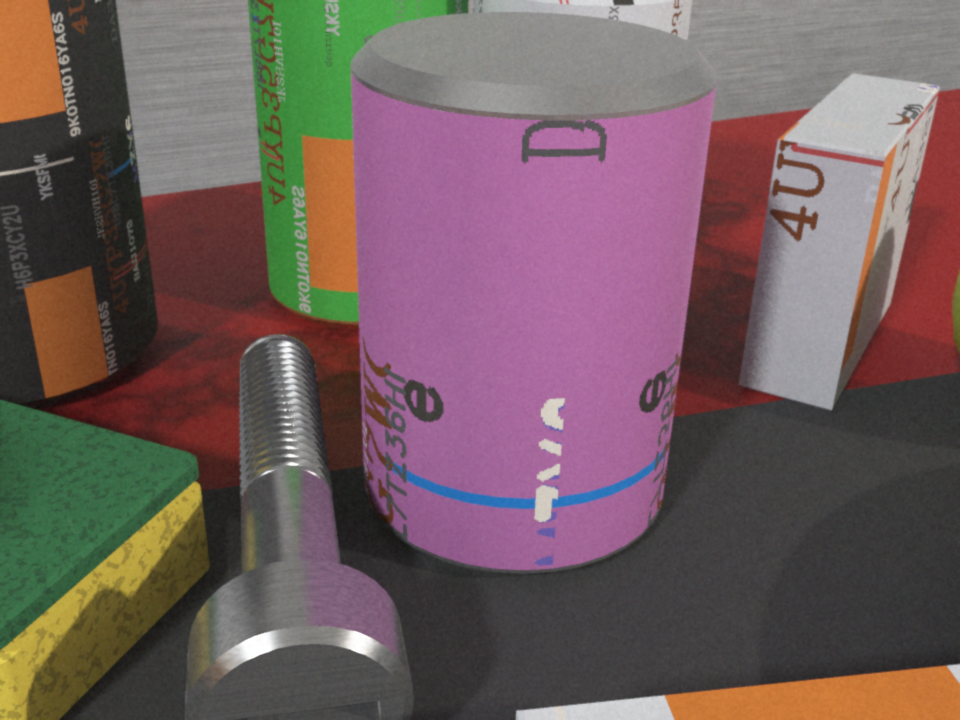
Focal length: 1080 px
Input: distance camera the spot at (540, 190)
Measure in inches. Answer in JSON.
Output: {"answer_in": 7.7}
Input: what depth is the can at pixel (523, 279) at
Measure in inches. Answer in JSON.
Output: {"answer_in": 8.0}
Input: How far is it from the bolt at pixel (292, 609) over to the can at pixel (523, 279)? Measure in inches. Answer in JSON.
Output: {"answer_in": 2.9}
